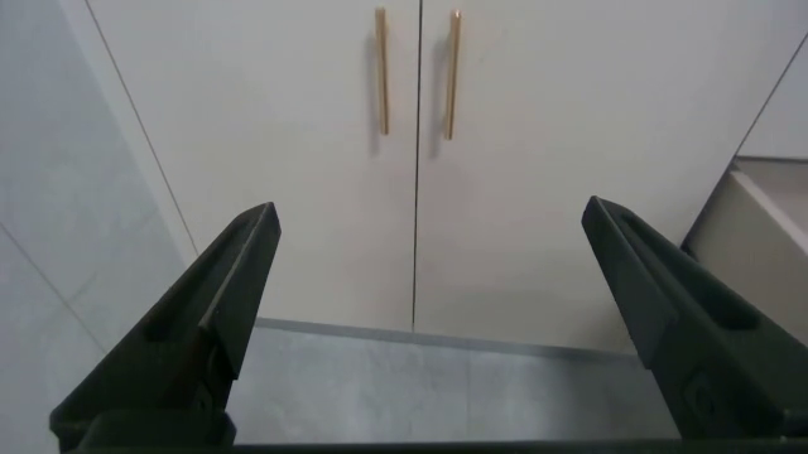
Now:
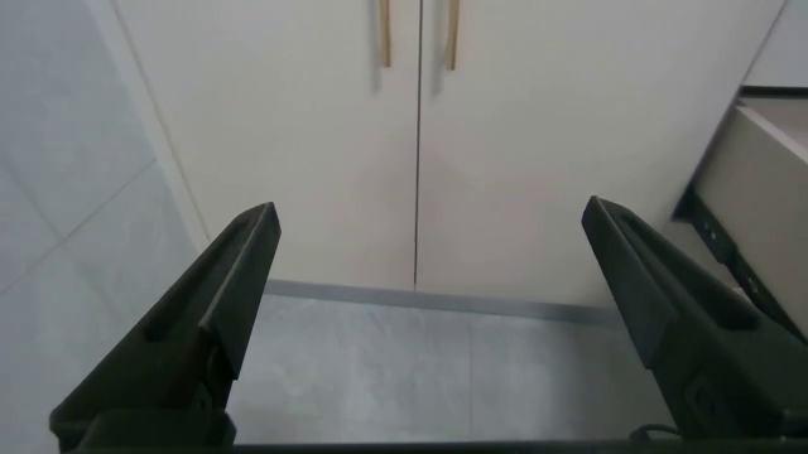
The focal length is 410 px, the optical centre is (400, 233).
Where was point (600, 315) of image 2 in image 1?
[600, 355]
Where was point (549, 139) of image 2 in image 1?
[546, 198]
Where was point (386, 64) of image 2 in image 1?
[385, 132]
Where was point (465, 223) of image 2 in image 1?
[462, 272]
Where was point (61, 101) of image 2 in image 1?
[64, 168]
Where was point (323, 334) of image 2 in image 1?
[322, 370]
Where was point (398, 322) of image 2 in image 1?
[396, 357]
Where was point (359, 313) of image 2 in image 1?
[358, 348]
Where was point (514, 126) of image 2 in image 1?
[511, 187]
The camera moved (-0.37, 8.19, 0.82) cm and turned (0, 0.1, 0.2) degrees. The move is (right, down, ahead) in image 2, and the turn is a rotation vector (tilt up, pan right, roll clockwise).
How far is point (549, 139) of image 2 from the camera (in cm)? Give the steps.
Same point in image 1: (546, 198)
Lens distortion: small
Without the rotation = (546, 198) rotated by (0, -0.1, -0.2) degrees = (545, 198)
Shift in y = 198 − 139 = 59 px
Pixels from centre = 198 − 233 = -35 px
Depth = (focal length × move down − pixels from centre × move ahead) / shift = (410 × 8.19 − (-35) × 0.82) / 59 = (3357.9 − (-28.7)) / 59 = 3386.6 / 59 = 57.4 cm
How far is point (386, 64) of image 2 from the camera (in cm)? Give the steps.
Same point in image 1: (385, 132)
Lens distortion: small
Without the rotation = (385, 132) rotated by (0, -0.1, -0.2) degrees = (384, 132)
Shift in y = 132 − 64 = 68 px
Pixels from centre = 132 − 233 = -101 px
Depth = (focal length × move down − pixels from centre × move ahead) / shift = (410 × 8.19 − (-101) × 0.82) / 68 = (3357.9 − (-82.82)) / 68 = 3440.72 / 68 = 50.6 cm
